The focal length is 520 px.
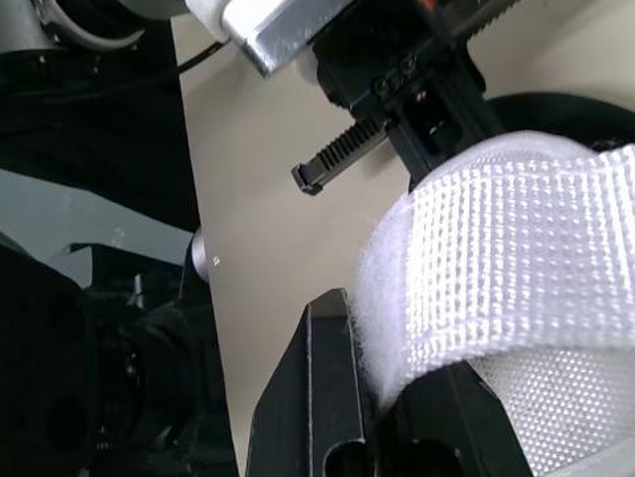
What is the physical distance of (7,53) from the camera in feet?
0.900

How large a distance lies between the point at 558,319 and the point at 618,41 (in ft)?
0.548

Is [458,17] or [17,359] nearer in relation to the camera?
[458,17]

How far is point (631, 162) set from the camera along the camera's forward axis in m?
0.064

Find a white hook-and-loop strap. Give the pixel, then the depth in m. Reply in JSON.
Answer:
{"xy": [581, 252], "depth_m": 0.062}

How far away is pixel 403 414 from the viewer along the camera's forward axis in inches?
2.43

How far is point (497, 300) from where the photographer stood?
0.061 m

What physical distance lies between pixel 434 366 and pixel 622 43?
0.175 meters

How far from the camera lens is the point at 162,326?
0.398 m

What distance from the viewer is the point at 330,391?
0.206ft

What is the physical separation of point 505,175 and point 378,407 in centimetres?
3.4

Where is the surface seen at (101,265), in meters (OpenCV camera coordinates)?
(-0.292, 0.037, 0.699)

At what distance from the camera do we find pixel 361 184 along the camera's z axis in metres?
0.234

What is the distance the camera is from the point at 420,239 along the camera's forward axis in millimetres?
67

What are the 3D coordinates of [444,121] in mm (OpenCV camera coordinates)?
(40, -37, 167)

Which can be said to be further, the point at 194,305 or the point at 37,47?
the point at 194,305

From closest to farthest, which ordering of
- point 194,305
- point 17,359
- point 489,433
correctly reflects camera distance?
point 489,433 < point 17,359 < point 194,305

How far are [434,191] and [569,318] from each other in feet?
0.074
